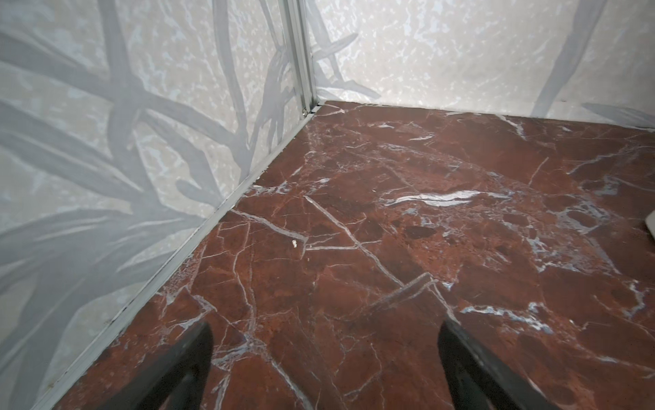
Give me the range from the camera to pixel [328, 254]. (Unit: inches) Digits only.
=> 8.5
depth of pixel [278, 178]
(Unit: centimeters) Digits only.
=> 29.9
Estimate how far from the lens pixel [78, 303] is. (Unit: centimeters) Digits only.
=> 22.3
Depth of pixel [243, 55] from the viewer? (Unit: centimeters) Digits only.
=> 33.4
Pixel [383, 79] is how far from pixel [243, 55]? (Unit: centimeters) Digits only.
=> 23.5
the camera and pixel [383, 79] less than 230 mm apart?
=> No
